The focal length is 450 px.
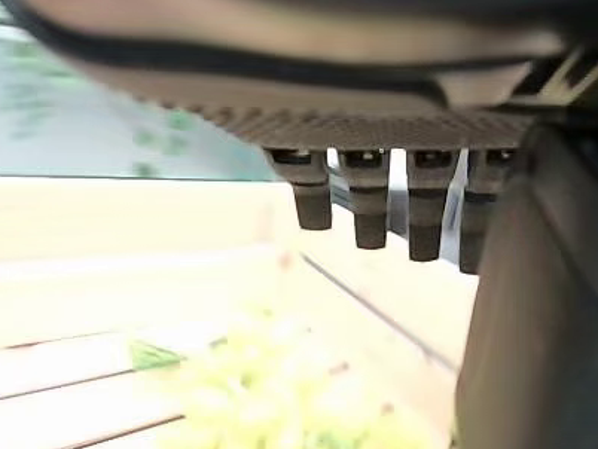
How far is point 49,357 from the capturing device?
1.222 ft

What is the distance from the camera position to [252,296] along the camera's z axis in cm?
47.1

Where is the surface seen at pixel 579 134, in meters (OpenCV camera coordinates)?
(0.039, -0.013, 0.059)

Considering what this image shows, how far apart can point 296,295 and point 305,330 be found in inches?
1.58

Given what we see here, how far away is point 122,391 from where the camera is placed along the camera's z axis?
0.33 m

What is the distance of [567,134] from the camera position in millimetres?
60

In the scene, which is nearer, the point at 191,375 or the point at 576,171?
the point at 576,171

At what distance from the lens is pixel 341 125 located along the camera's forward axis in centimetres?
7.6

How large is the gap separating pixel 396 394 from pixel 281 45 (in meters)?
0.32

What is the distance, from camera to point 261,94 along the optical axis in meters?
0.07

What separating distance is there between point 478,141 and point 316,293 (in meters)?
0.38

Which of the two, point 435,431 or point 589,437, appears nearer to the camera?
point 589,437

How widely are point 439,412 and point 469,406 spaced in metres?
0.24

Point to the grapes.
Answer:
[274,437]

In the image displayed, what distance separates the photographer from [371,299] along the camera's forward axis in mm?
371

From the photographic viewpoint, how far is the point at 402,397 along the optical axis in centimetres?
32.8

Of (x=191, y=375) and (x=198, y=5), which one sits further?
(x=191, y=375)

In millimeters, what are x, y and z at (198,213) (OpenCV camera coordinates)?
(-86, -9, 440)
